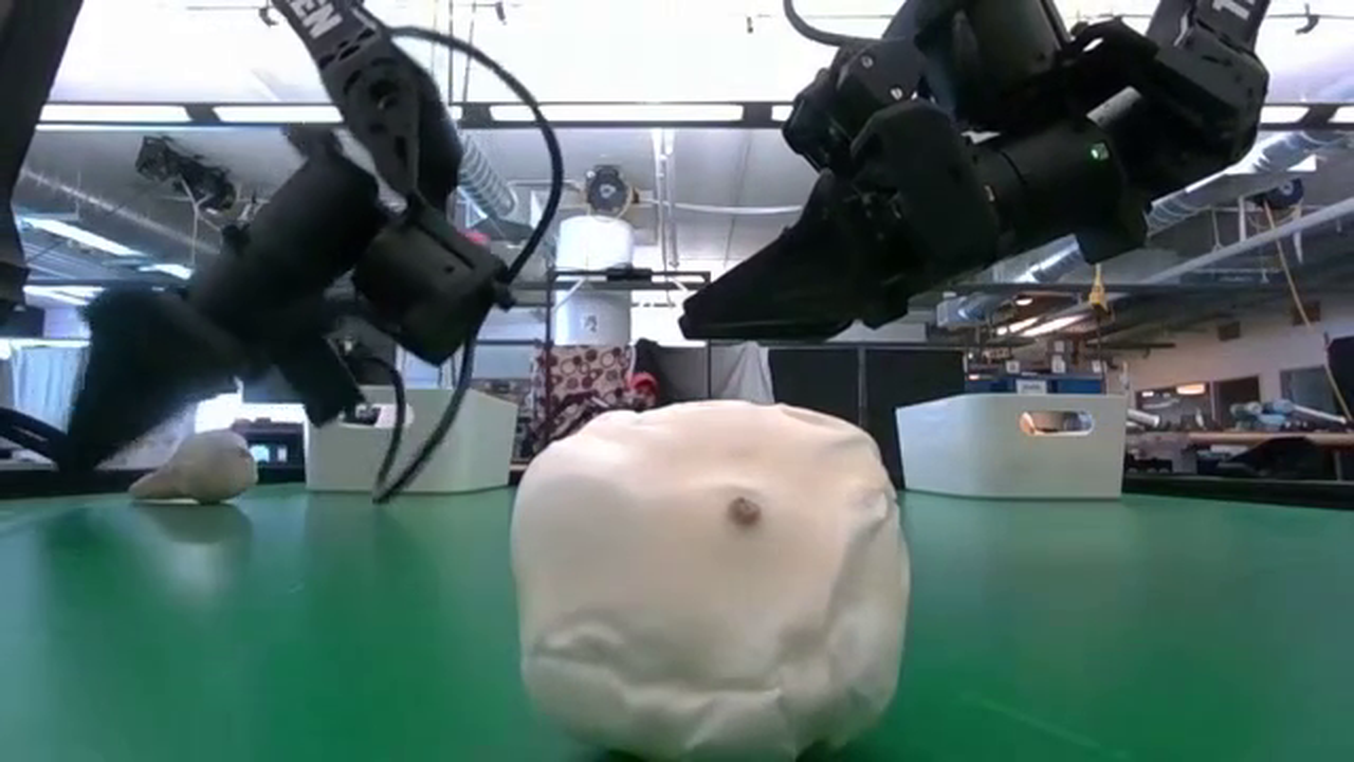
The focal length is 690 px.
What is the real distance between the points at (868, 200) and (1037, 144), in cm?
8.7
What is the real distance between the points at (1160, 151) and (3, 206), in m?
0.619
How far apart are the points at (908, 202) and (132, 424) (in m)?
0.369
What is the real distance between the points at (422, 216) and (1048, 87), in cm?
32.9
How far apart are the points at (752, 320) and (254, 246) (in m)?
0.271
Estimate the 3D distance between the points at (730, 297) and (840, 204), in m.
0.057
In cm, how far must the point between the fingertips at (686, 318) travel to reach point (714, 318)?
2.6
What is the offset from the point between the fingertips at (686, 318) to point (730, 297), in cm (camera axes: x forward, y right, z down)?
-2.5, 1.8, -0.7
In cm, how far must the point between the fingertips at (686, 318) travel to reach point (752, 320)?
3.6
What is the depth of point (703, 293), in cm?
29.1
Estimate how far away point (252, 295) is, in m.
0.366
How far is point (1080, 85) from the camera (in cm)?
32.5
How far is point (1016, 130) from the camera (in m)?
0.316
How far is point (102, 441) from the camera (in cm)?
33.7
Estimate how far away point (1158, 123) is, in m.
0.314
